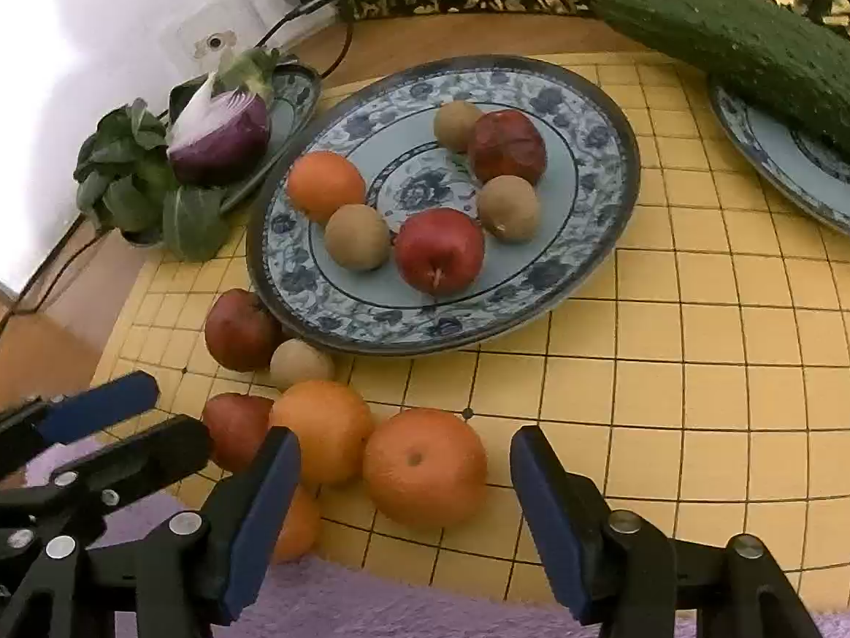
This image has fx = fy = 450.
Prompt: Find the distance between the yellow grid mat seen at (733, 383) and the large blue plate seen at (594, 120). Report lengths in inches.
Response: 4.9

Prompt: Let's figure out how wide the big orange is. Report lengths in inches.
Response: 1.4

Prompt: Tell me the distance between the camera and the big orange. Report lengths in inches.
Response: 4.4

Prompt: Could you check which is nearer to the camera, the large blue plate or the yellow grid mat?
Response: yellow grid mat

